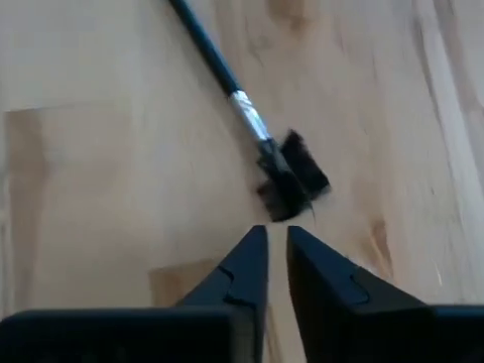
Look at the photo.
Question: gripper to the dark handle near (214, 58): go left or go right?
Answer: Left

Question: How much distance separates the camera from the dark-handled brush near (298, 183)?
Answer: 123 mm

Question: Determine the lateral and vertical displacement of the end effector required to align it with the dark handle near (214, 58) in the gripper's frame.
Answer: Left: 25 mm and up: 56 mm

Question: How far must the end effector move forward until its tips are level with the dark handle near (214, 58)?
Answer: 41 mm

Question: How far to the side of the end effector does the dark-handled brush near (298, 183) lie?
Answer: Right: 7 mm

